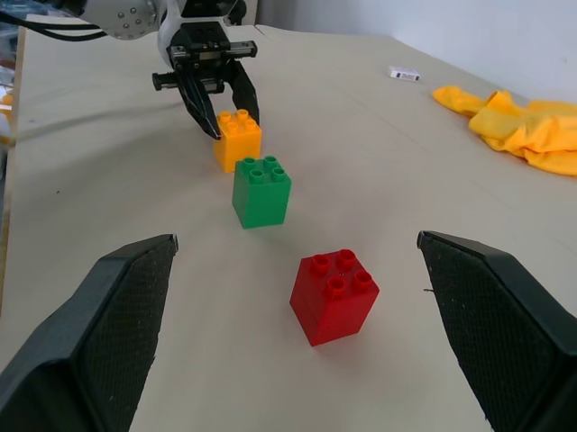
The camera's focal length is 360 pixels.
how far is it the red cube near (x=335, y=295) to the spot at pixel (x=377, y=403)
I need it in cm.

5.7cm

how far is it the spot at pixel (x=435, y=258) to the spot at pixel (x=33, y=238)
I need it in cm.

23.3cm

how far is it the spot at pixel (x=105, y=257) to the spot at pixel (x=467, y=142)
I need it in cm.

47.4cm

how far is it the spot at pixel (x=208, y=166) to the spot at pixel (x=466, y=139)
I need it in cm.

34.2cm

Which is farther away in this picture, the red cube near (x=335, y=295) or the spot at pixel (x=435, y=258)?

The red cube near (x=335, y=295)

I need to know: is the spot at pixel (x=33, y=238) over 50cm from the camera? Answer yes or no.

No

